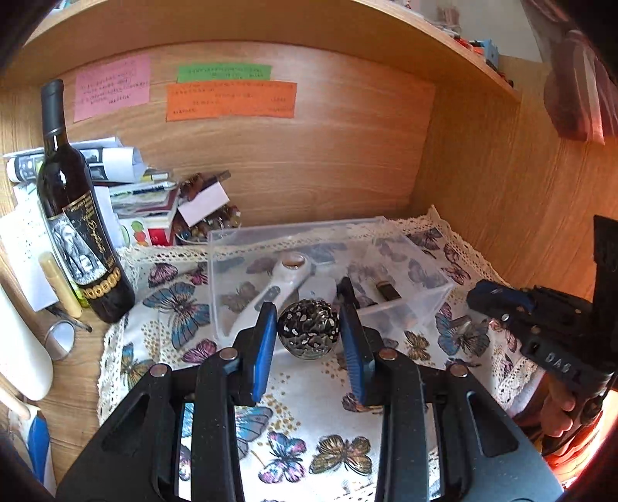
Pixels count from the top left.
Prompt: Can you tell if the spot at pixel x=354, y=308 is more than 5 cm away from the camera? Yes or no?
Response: yes

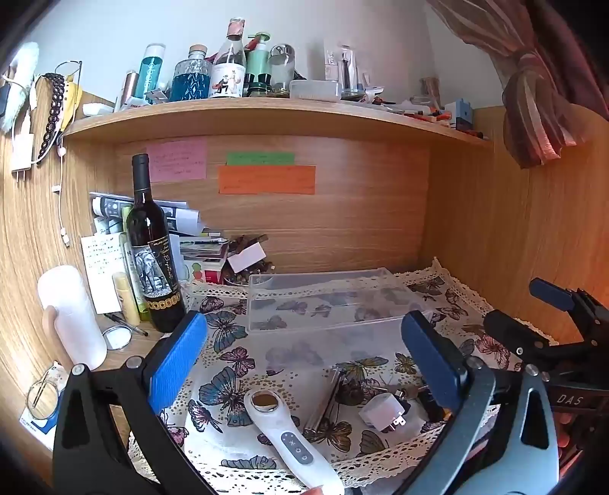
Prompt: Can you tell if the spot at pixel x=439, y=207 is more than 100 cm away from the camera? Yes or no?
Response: no

